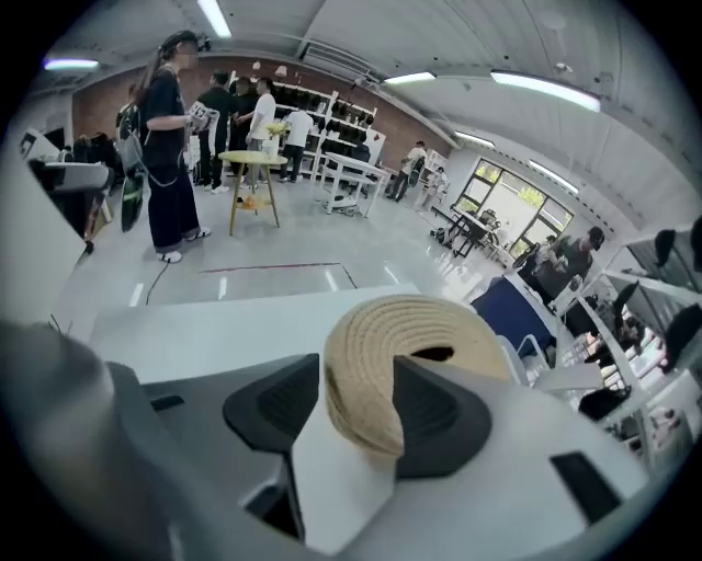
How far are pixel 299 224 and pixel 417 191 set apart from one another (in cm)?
459.3

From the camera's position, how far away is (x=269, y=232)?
5.135ft

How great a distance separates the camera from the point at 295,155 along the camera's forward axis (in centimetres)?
268.7

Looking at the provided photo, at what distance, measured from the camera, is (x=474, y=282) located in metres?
2.377

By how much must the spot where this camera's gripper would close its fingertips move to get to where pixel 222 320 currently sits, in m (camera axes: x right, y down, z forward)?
(-0.174, 0.006, 0.078)

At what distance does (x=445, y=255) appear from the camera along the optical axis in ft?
8.864

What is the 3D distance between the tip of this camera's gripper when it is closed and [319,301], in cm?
16.7

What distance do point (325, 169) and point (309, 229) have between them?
113.7 cm

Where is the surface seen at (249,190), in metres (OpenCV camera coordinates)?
(-1.652, -1.356, 2.154)

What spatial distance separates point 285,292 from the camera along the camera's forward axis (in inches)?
45.23

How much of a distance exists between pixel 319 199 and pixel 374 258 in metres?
1.541

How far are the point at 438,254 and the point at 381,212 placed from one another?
4.558ft

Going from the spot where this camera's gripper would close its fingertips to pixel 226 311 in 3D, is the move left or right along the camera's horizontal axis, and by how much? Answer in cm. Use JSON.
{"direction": "left", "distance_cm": 17.4}

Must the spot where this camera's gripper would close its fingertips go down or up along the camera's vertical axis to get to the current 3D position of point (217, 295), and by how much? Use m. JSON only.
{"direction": "down", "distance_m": 0.073}

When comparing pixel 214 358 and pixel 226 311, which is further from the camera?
pixel 226 311

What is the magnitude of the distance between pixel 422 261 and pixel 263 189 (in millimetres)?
2718

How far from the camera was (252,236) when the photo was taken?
144.5 centimetres

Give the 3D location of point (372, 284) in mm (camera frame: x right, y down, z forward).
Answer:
(158, 70, 1523)

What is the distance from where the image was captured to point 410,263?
2054 millimetres

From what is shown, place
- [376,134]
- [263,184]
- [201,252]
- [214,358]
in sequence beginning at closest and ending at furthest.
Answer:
[214,358] → [201,252] → [263,184] → [376,134]

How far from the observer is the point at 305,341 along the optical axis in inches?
8.24

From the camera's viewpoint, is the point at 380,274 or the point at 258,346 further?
the point at 380,274

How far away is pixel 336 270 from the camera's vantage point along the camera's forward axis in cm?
149.5

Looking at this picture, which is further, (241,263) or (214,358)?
(241,263)

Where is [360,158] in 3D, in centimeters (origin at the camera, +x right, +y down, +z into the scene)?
(11.6, -280.3, 342.2)

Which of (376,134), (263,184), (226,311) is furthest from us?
(376,134)

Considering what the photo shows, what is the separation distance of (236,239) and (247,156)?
2.447ft
